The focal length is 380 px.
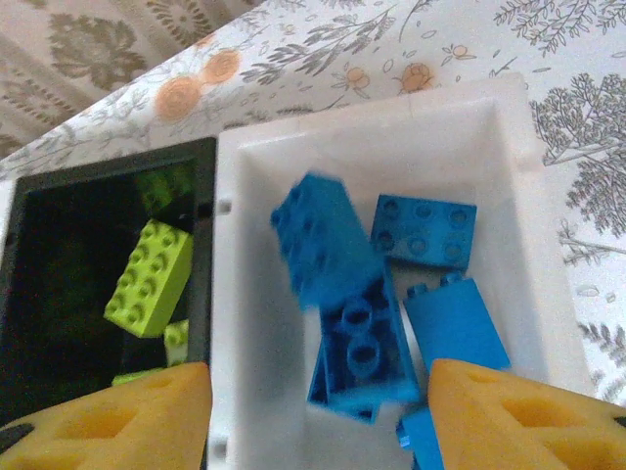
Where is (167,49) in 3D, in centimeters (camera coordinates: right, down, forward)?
(-12.2, -15.2, 31.2)

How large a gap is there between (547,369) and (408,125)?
0.094m

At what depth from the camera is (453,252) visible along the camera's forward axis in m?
0.178

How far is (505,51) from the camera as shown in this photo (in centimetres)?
21.9

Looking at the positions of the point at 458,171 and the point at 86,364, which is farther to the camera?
the point at 86,364

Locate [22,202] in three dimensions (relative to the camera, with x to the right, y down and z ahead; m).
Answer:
(-0.149, -0.016, 0.192)

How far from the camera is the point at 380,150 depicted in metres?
0.161

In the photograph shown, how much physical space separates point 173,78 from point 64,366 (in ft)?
0.699

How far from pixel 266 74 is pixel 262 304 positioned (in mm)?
176

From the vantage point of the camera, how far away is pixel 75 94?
0.319 metres

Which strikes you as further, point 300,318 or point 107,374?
point 107,374

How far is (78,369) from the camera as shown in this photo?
20.8cm

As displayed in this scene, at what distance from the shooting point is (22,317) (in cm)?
18.5

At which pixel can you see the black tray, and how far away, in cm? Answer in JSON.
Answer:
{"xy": [59, 295], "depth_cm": 20.2}

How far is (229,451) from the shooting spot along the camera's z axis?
0.130 m

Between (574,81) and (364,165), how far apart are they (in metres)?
0.131

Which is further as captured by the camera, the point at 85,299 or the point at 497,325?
the point at 85,299

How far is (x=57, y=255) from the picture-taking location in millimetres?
203
